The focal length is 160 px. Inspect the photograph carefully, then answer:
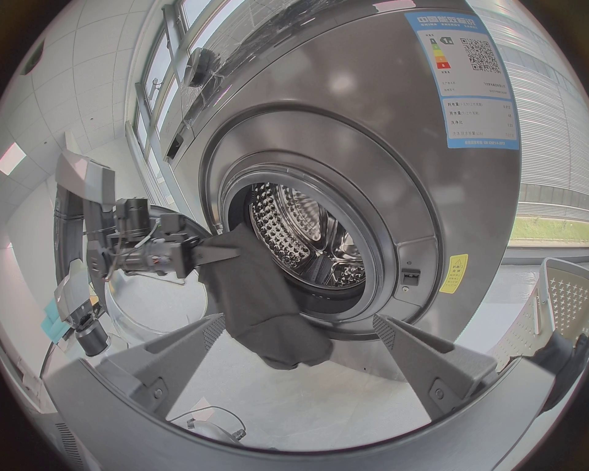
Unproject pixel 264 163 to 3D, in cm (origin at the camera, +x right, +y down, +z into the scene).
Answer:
(-3.8, -8.9, 18.6)

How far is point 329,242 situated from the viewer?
0.57 meters

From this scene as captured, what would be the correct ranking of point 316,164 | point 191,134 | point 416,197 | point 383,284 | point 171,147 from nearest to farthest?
point 416,197 < point 316,164 < point 383,284 < point 191,134 < point 171,147

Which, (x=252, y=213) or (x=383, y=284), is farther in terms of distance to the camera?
(x=252, y=213)

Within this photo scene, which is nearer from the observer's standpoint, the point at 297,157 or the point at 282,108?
the point at 282,108

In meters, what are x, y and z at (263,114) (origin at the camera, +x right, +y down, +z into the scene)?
(-0.034, -0.129, 0.143)

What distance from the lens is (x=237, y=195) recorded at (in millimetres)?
265

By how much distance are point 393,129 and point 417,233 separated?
0.10 m

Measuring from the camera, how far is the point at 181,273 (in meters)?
0.20

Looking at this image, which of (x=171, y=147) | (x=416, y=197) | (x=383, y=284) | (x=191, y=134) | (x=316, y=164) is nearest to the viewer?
(x=416, y=197)

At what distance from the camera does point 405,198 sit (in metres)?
0.12

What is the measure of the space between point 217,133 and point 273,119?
0.10m

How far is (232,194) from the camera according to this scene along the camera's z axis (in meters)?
0.25

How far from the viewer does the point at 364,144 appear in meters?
0.11

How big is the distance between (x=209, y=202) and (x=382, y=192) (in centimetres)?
32.6

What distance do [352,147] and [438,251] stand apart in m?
0.13

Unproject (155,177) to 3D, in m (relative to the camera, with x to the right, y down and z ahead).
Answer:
(-2.696, -1.114, 2.372)

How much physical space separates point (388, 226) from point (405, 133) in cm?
8.8

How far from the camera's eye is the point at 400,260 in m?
0.16

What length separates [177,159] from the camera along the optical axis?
28.9 cm

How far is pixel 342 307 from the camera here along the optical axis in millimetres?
292

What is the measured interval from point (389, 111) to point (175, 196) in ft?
8.84

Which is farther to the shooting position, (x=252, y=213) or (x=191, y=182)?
(x=252, y=213)
